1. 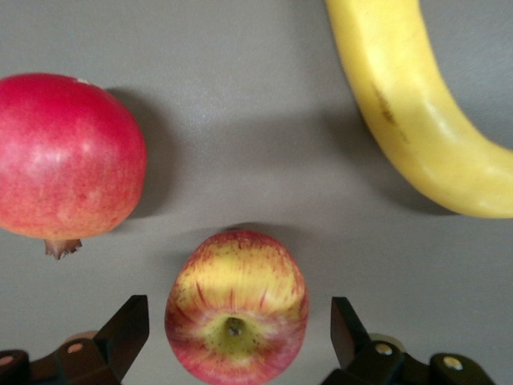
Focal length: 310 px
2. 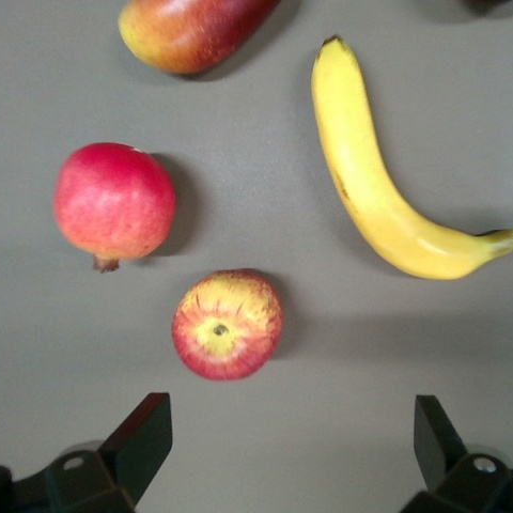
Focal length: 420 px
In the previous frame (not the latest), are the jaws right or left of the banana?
Left
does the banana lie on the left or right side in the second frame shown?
Right
